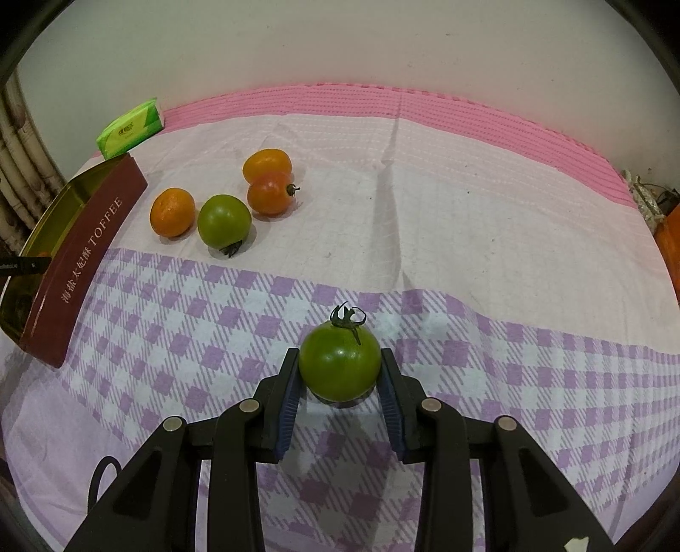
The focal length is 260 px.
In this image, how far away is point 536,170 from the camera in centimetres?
22.6

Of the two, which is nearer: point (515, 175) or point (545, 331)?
point (545, 331)

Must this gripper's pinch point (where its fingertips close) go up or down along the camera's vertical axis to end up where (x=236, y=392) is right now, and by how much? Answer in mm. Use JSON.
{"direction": "down", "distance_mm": 18}

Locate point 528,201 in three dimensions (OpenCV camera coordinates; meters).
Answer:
(0.182, -0.083, 0.194)

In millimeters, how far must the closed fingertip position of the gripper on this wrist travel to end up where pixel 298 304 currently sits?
41

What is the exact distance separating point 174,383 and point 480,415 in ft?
0.55

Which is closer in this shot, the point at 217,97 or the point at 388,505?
the point at 388,505

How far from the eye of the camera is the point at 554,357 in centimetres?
12.1

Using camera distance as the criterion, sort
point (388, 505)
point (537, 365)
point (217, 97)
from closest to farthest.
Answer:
point (388, 505)
point (537, 365)
point (217, 97)

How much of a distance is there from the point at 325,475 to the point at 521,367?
12.2 centimetres

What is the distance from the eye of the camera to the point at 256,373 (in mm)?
127

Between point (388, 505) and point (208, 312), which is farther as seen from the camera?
point (208, 312)

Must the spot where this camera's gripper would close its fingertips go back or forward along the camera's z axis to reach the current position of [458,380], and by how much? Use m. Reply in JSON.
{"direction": "back", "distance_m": 0.018}

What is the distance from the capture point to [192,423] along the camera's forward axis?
7.0cm

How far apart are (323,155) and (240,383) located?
0.672 feet

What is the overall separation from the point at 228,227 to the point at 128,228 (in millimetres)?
147

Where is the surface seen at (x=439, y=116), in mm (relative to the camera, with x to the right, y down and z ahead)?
(136, -232, 280)

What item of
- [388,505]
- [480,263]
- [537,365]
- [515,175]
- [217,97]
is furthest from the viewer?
[217,97]

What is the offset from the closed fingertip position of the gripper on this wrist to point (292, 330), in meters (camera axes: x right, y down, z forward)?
(-0.026, -0.014, 0.010)

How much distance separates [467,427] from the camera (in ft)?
0.23

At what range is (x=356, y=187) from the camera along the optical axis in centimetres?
19.8

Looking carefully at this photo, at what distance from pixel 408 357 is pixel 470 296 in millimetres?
61

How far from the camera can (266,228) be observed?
0.18m

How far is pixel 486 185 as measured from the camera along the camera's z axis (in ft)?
0.66

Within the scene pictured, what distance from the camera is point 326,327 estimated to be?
110 millimetres

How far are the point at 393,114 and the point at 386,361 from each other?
1.018 feet

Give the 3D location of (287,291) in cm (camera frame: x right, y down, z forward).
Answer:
(-3.0, 0.2, 15.2)
